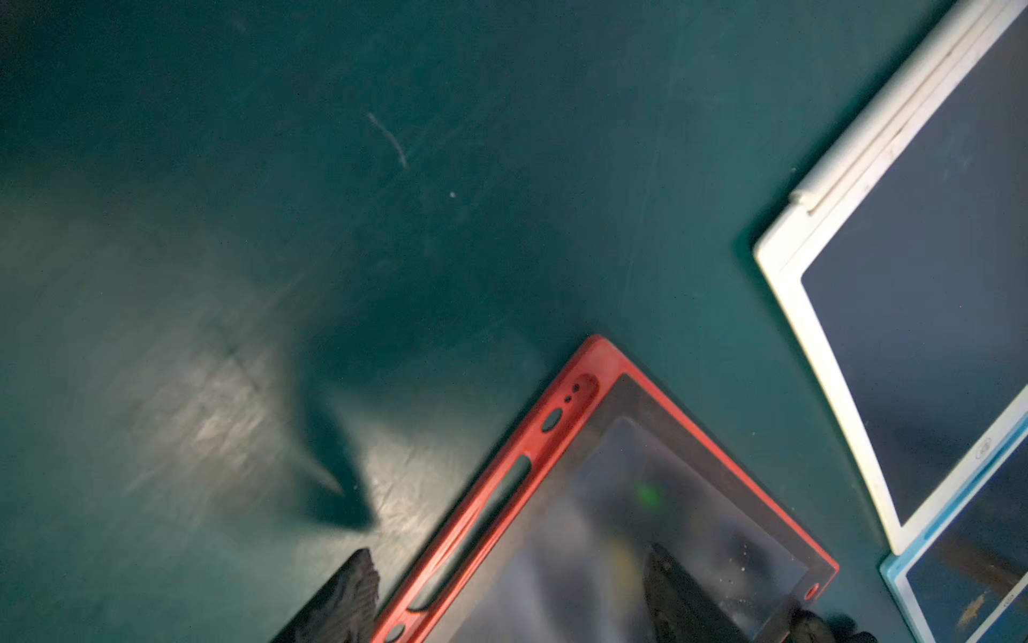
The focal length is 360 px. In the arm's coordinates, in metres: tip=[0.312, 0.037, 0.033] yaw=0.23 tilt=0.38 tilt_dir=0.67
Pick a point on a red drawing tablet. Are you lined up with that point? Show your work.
Red drawing tablet: at (608, 476)
Going straight down, the gripper lands at: (490, 503)
Offset right in the picture ≈ 0.043 m
Offset up in the picture ≈ -0.002 m
Picture right, in the arm's axes = (cos(yaw), sin(yaw)) = (cos(0.23), sin(0.23)) = (0.974, 0.228)
Picture up, in the arm's axes = (-sin(yaw), cos(yaw)) = (-0.228, 0.974)
Move = offset right * picture right + offset up * picture up = 0.043 * (0.974, 0.228) + (-0.002) * (-0.228, 0.974) = (0.042, 0.008) m
New position = tip + move = (0.312, 0.037) + (0.042, 0.008) = (0.354, 0.045) m
Distance to move = sqrt(0.042^2 + 0.008^2) = 0.043 m
Lined up (within 0.02 m)? 0.043 >= 0.02, so no
